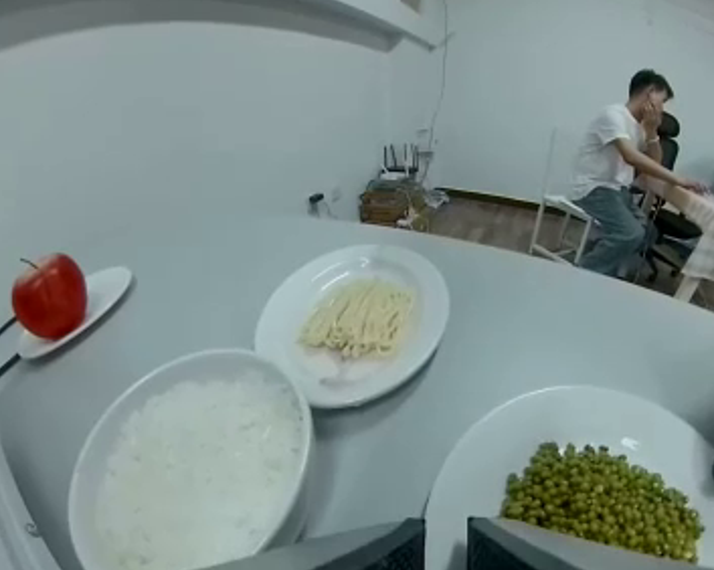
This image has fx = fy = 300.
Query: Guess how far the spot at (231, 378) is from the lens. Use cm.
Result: 13.2
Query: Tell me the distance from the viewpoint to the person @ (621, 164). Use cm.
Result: 129.4
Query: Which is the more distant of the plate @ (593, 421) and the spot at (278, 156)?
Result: spot at (278, 156)
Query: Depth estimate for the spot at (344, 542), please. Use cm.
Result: 7.5
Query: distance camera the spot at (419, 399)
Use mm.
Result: 153
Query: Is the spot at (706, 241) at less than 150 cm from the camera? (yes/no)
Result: Yes
